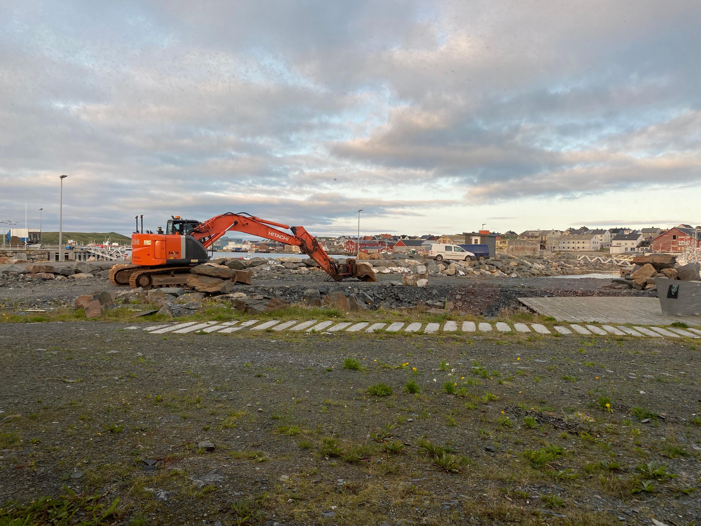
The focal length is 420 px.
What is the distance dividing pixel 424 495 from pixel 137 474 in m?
2.08

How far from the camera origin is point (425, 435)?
3.94 meters

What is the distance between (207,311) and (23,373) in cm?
644

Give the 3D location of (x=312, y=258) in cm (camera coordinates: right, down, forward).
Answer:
(-209, -27, 2302)

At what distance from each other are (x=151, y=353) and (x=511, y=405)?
224 inches

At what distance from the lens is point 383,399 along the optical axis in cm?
494

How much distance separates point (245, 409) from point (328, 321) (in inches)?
244

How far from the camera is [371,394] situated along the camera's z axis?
5098 millimetres

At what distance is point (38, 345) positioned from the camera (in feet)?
24.6

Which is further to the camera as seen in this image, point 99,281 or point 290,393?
point 99,281

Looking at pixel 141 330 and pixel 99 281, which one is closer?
pixel 141 330

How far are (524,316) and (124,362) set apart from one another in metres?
10.0

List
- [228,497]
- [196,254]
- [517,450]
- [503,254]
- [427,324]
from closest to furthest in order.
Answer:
[228,497] < [517,450] < [427,324] < [196,254] < [503,254]

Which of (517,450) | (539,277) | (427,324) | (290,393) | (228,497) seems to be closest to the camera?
(228,497)

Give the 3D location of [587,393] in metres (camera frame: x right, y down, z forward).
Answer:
(2.89, 1.59, 5.14)

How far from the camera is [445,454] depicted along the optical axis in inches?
135

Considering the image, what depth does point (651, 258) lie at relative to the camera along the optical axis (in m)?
21.6

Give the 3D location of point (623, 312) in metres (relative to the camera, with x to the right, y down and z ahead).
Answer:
(8.14, 1.49, 12.55)

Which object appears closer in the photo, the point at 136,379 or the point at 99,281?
the point at 136,379

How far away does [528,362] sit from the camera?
22.0 ft

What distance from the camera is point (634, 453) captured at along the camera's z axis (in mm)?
3578

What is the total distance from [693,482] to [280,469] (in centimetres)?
307

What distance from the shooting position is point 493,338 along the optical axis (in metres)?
8.59
